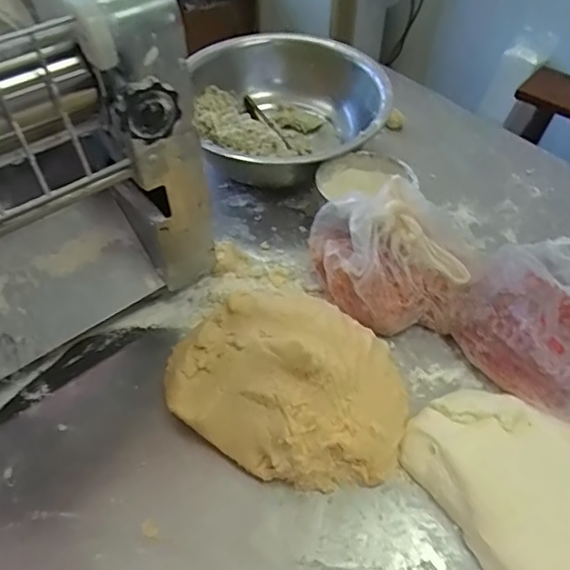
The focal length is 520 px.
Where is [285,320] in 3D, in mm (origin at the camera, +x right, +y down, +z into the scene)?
(1, 42, 616)

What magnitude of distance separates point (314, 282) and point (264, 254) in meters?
0.110

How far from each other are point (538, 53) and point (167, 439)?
1.907 metres

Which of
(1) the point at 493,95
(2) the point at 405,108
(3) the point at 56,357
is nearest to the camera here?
(3) the point at 56,357

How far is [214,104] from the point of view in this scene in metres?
0.986

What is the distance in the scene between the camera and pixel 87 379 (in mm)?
693

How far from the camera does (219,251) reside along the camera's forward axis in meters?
0.784

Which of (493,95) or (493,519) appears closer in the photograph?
(493,519)

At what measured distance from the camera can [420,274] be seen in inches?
27.41

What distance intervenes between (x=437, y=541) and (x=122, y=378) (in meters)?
0.425

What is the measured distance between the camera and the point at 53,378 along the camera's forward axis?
2.255ft

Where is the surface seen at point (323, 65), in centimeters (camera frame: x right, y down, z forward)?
(7.7, -43.9, 104.9)

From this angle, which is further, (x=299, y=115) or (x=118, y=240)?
(x=299, y=115)

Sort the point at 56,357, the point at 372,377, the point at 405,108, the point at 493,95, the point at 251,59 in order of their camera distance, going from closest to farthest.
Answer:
the point at 372,377 → the point at 56,357 → the point at 251,59 → the point at 405,108 → the point at 493,95

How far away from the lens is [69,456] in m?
0.611

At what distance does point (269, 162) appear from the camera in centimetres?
82.5

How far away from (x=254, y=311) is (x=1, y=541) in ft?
1.192

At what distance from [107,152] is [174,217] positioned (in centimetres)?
11.0

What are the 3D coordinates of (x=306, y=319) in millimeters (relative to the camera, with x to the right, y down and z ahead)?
(26, 41, 633)

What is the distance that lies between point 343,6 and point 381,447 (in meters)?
1.939

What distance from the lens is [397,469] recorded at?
610 mm

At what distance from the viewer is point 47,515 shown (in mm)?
569

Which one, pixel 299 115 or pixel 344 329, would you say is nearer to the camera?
pixel 344 329
